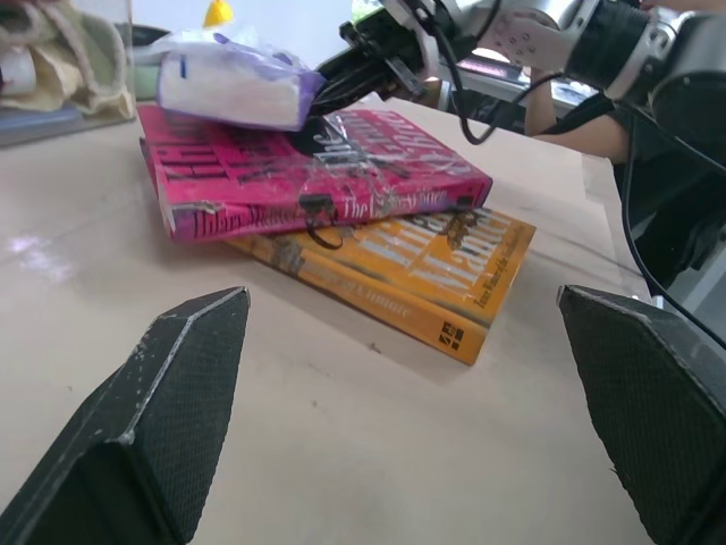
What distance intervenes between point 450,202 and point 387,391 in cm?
17.0

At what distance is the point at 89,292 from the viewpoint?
0.763ft

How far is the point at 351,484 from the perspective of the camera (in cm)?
17.2

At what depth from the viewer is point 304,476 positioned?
171mm

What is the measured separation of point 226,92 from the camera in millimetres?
290

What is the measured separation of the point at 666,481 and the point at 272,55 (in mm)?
321

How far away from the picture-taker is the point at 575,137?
0.79 metres

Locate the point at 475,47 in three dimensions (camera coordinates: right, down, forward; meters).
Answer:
(0.085, -0.173, 0.339)

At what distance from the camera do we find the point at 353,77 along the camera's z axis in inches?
13.33

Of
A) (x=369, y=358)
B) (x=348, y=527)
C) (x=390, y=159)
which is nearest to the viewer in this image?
(x=348, y=527)

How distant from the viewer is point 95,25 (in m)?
0.40

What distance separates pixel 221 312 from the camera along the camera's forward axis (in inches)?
3.32

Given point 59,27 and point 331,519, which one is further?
point 59,27

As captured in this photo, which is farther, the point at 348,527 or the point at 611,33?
the point at 611,33

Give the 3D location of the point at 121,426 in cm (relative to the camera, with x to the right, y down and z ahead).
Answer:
(-3.1, 1.9, 5.6)

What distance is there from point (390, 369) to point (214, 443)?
15.5cm

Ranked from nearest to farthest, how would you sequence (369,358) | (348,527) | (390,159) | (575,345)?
(575,345), (348,527), (369,358), (390,159)

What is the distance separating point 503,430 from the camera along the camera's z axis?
0.688ft

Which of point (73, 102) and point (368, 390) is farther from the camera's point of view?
point (73, 102)

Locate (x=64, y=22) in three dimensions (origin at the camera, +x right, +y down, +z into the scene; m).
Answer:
(-0.252, -0.212, 0.372)

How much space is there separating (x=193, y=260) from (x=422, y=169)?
0.17 metres

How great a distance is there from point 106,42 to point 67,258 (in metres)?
0.27

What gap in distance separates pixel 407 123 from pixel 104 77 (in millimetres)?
290
